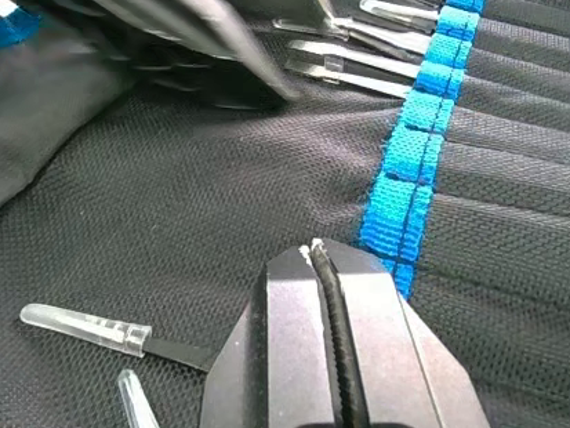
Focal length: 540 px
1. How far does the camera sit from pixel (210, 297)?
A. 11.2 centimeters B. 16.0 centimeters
A
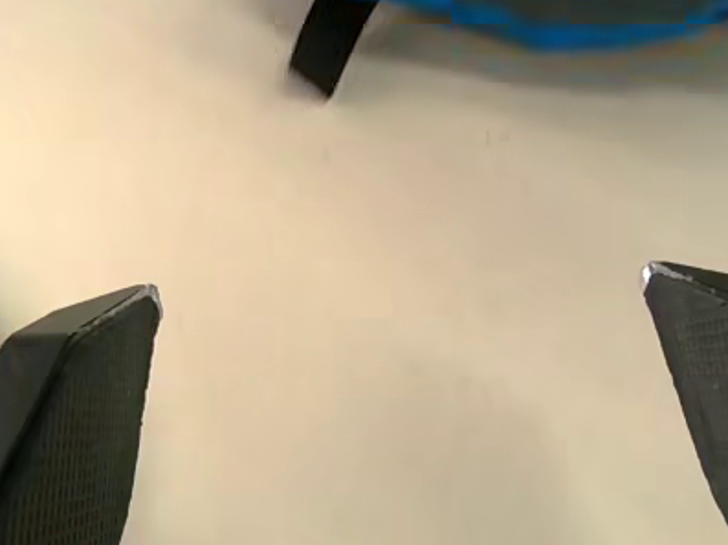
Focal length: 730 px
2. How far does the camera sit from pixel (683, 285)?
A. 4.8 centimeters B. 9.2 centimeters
B
